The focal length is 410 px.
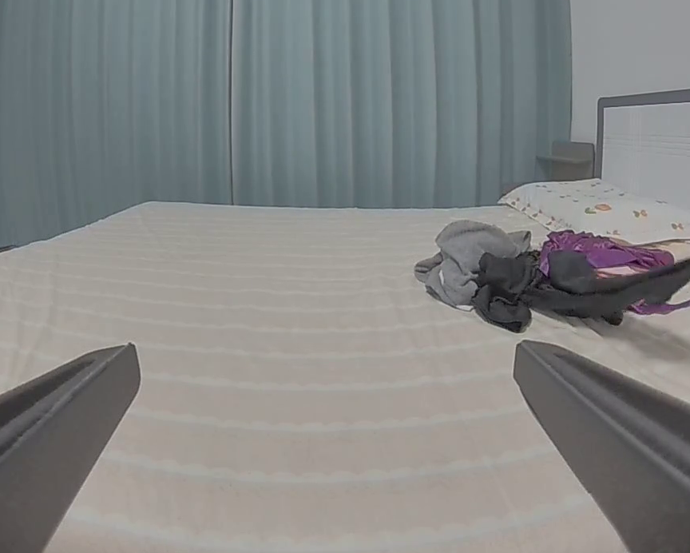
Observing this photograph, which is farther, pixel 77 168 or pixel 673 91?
pixel 77 168

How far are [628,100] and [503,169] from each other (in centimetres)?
70.2

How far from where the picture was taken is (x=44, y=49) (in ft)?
5.568

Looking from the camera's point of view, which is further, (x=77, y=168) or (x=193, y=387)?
(x=77, y=168)

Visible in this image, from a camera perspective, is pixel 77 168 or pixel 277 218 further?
pixel 77 168

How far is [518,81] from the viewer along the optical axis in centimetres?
176.2

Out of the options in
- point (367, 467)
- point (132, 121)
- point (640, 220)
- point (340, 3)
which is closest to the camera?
point (367, 467)

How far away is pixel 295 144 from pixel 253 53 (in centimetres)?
48.4

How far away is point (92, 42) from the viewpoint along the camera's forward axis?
1.687m

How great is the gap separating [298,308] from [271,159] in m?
1.315

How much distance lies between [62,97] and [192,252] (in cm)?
159.8

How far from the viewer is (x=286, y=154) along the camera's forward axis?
1889mm

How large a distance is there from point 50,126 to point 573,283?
2.455m

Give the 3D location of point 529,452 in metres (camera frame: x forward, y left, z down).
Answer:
(0.426, -0.192, 0.195)

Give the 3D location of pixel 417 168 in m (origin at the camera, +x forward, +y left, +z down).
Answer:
(1.908, -0.348, -0.502)

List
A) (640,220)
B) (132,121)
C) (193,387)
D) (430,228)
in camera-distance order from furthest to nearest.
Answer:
1. (132,121)
2. (430,228)
3. (640,220)
4. (193,387)

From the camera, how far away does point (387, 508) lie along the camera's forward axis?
375 mm

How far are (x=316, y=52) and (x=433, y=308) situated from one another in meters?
1.470

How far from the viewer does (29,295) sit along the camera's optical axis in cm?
70.5

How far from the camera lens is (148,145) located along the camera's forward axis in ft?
6.165

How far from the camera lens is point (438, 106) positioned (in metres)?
1.803

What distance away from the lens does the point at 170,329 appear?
2.180ft

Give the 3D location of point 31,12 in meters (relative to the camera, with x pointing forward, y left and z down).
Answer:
(1.617, 1.793, -1.353)
